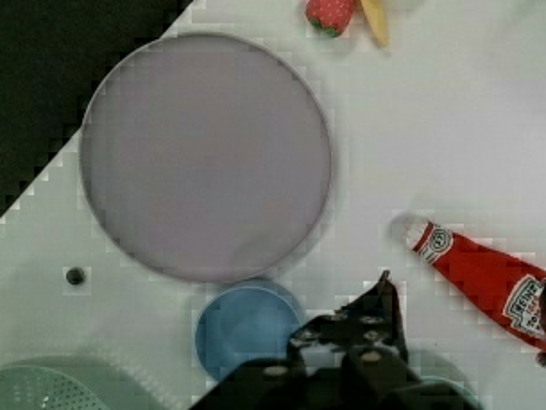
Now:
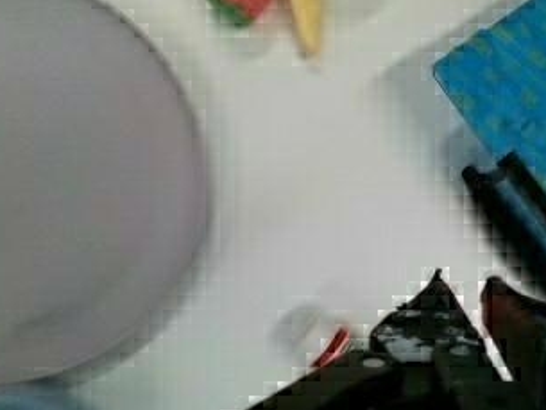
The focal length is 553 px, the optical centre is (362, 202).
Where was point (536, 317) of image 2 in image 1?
on the gripper
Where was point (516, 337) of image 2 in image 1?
on the gripper
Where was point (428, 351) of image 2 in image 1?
on the gripper
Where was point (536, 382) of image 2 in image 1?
on the gripper
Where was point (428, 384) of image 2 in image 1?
on the gripper
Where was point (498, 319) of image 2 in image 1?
on the gripper
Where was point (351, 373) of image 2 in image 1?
on the gripper
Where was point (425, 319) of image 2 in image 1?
on the gripper
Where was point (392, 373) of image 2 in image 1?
on the gripper
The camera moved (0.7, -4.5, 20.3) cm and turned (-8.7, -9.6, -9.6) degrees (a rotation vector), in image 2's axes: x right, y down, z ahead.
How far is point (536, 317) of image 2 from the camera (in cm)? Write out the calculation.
In image 1: it moves with the camera, so can't triangulate
Depth by eye ≈ 13.8 cm
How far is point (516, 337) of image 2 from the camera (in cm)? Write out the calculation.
In image 1: it moves with the camera, so can't triangulate
Depth by eye ≈ 14.4 cm
